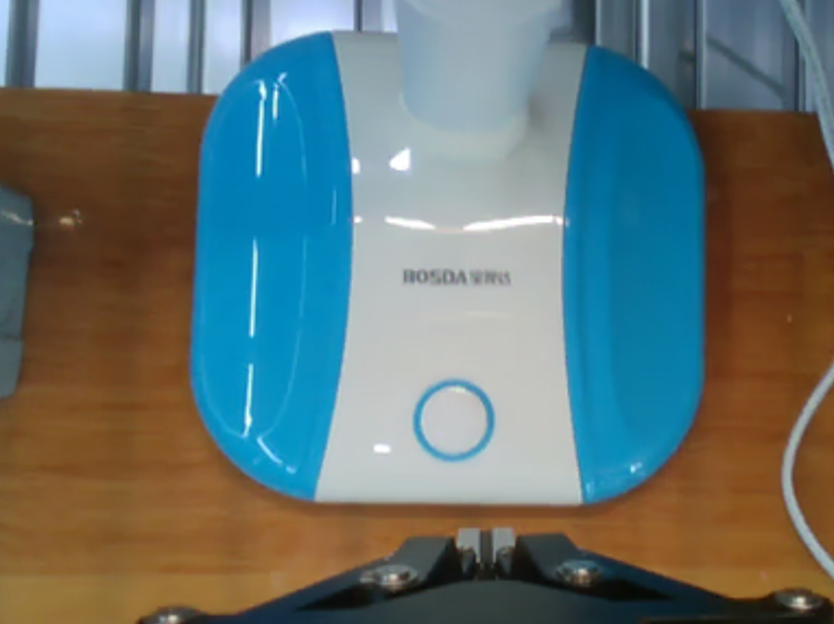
1. Any idea how wide the button is?
roughly 25 mm
